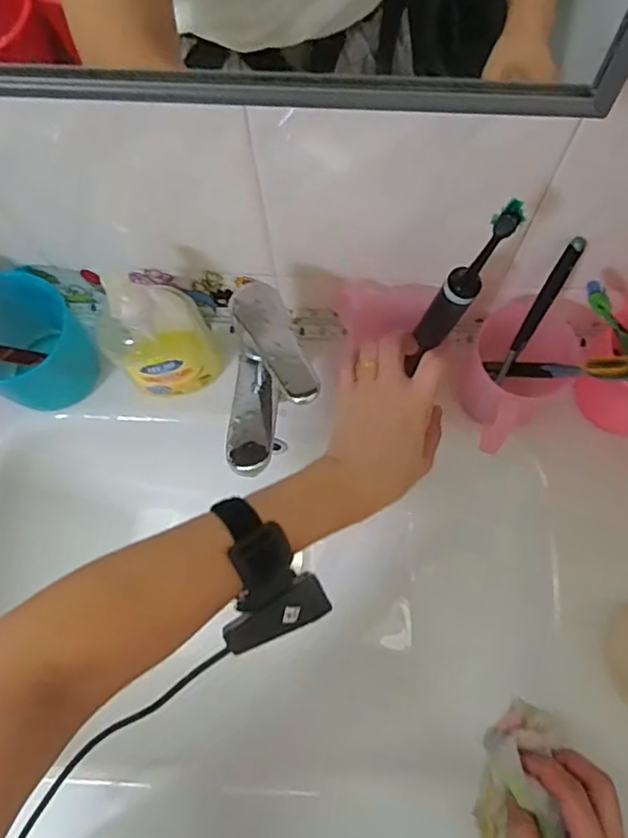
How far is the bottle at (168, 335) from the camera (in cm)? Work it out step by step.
Edge pixels: (97, 339), (215, 339)
Physical span ≈ 10.1 cm
Apparent span = 215 - 97 = 118 px
Focal length ≈ 600 px
Depth = focal length * physical span / apparent span = 600 * 10.1 / 118 = 51.4 cm
